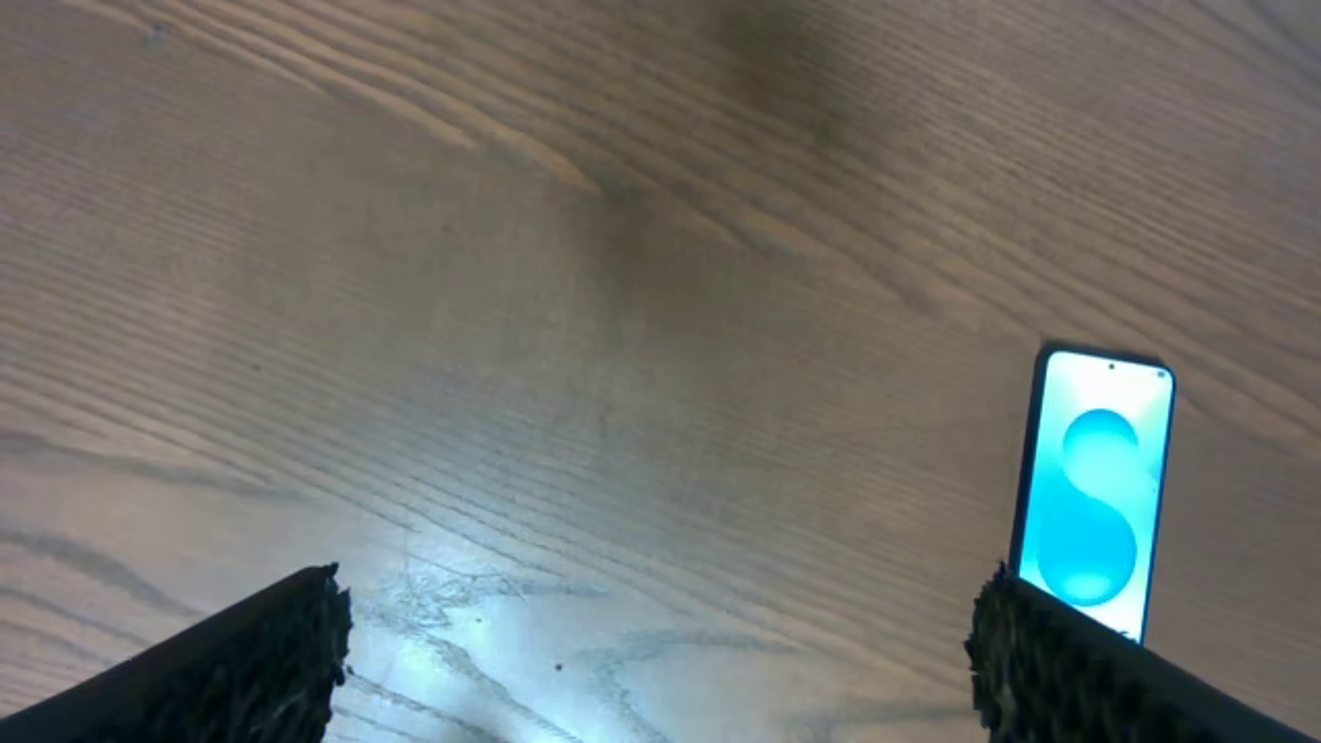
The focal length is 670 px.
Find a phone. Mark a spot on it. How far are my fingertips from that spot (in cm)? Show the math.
Where the fingertips would meet: pixel (659, 609), depth ≈ 9.5 cm
Phone: pixel (1103, 391), depth ≈ 34.5 cm
Ahead = object depth - fingertip depth = 34.5 - 9.5 = 25.0 cm
Right of the fingertips ≈ 22.7 cm
Down from the fingertips ≈ -2.4 cm
Distance = sqrt(ahead^2 + right^2 + down^2) = sqrt(25.0^2 + 22.7^2 + (-2.4)^2) = 33.9 cm
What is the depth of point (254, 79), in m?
0.31
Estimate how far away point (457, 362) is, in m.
0.32
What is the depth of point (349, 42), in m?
0.32
